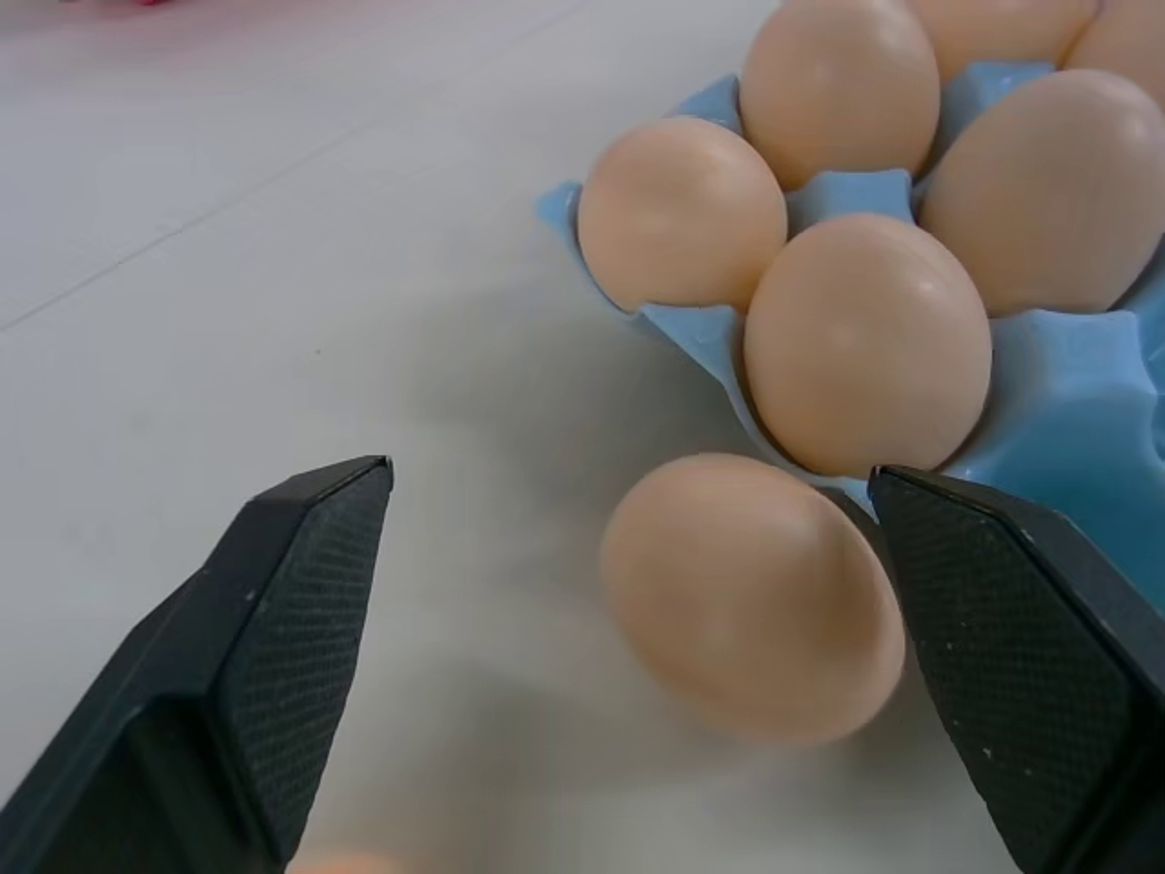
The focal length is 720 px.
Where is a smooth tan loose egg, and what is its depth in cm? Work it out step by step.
Position in the image: (754, 596)
Opposite edges: (628, 492), (881, 706)
Apparent size = sqrt((881 - 628)^2 + (706 - 492)^2) = 331 px
Actual size ≈ 4.8 cm
Distance = focal length * actual size / apparent size = 720 * 4.8 / 331 = 10.4 cm
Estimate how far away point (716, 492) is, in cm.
10.7
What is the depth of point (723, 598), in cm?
9.7
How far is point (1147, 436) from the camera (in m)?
0.113
